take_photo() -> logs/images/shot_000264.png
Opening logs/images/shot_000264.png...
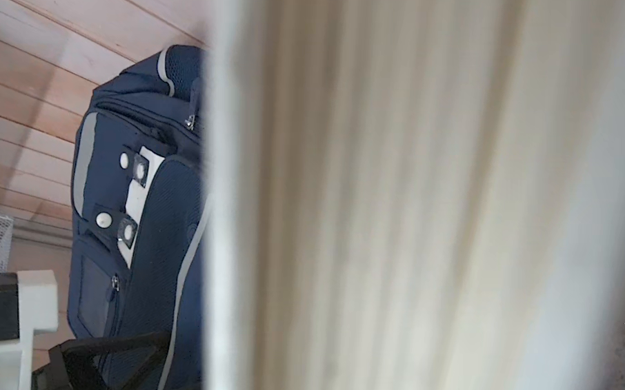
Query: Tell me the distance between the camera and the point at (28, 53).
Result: 59.8 cm
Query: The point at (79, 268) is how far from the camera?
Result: 52.3 cm
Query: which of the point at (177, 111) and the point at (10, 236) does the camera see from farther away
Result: the point at (10, 236)
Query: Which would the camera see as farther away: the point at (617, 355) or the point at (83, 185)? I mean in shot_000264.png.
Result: the point at (83, 185)
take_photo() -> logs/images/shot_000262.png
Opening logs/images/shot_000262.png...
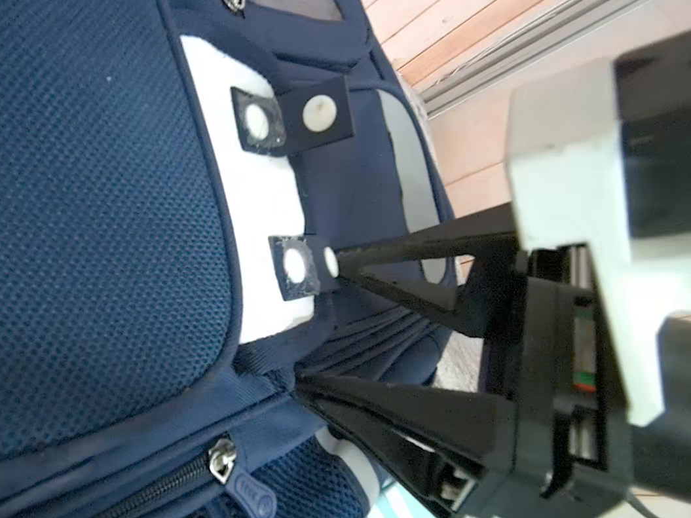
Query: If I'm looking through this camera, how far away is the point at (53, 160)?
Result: 9.7 cm
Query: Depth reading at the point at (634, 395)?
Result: 14.4 cm
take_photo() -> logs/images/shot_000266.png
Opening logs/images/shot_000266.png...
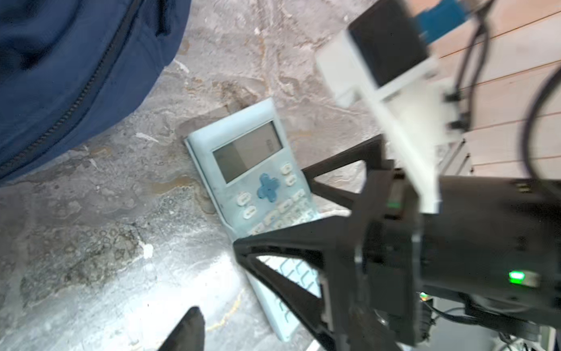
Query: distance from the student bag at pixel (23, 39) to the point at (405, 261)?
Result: 14.8 cm
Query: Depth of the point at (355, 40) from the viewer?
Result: 11.9 cm
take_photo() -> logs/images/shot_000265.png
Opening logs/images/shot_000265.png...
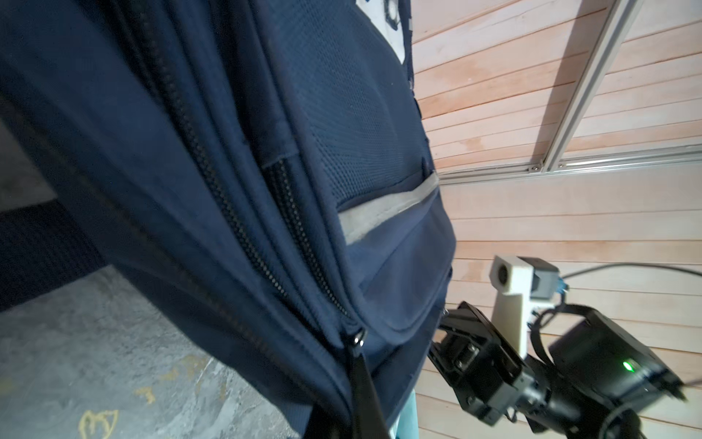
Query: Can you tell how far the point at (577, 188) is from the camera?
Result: 71.6 cm
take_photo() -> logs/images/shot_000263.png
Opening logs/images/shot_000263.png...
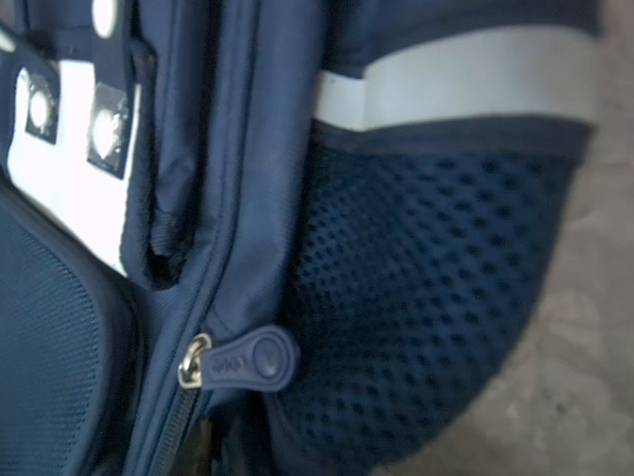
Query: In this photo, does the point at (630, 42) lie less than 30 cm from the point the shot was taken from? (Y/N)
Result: Y
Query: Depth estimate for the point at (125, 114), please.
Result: 8.4 cm
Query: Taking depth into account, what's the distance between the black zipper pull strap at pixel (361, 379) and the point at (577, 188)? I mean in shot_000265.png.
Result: 94.1 cm
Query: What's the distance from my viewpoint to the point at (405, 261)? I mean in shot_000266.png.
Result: 11.6 cm
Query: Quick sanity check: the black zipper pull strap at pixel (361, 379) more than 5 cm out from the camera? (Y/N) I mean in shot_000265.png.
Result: Y
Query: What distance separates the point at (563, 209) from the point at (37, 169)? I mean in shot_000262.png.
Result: 11.6 cm
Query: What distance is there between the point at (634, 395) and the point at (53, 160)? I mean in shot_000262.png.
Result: 16.6 cm
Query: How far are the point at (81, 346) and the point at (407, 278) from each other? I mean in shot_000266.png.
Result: 16.8 cm
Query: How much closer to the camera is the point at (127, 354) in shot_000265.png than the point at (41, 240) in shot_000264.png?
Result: 76.5 cm
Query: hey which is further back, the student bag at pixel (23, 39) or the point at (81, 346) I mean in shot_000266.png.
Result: the point at (81, 346)
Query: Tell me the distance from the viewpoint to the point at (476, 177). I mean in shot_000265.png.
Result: 82.4 cm
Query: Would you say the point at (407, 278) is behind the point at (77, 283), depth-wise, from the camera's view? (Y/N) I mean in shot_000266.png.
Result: N
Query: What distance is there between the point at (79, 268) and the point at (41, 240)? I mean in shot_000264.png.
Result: 44.5 cm
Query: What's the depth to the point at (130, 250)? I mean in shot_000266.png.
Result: 16.2 cm
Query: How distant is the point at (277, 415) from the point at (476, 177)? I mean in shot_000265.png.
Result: 85.0 cm
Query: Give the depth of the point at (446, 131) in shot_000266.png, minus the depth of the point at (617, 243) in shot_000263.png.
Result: 2.9 cm
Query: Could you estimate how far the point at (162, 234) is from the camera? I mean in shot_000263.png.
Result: 8.4 cm
